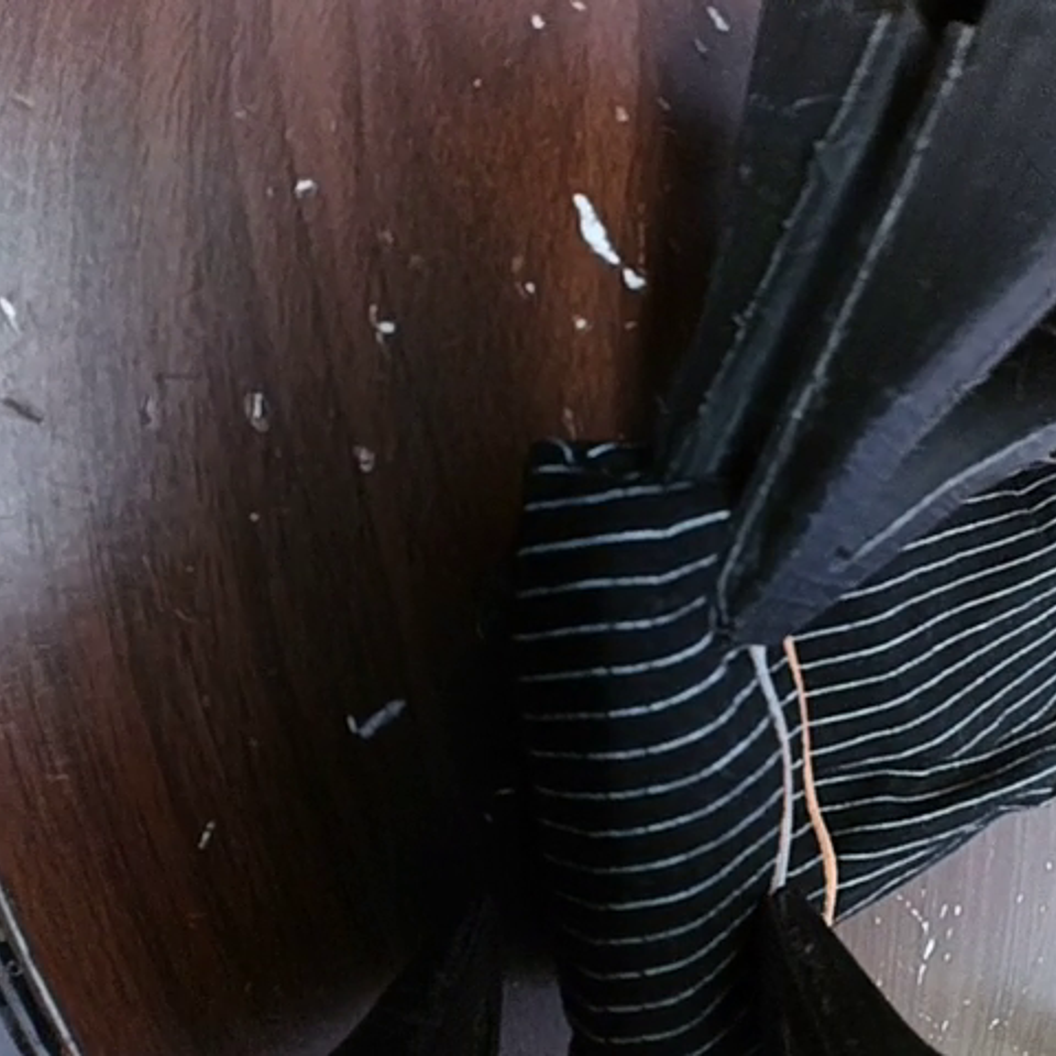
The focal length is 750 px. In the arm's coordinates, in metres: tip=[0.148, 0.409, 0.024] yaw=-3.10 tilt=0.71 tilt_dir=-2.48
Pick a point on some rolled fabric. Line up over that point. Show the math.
Rolled fabric: pixel (641, 751)
Spot straight below the gripper: (629, 924)
Offset right in the picture ≈ -0.005 m
Offset up in the picture ≈ 0.029 m
Picture right, in the arm's axes = (cos(yaw), sin(yaw)) = (cos(-3.10), sin(-3.10)) = (-0.999, -0.042)
Picture up, in the arm's axes = (-sin(yaw), cos(yaw)) = (0.042, -0.999)
Move = offset right · picture right + offset up · picture up = -0.005 · (-0.999, -0.042) + 0.029 · (0.042, -0.999) = (0.006, -0.029) m
Target = tip + move = (0.148, 0.409) + (0.006, -0.029) = (0.154, 0.380) m
Length of the move = √(0.006² + (-0.029)²) = 0.030 m
Lined up before the move (within 0.02 m)? 0.030 ≥ 0.02, so no
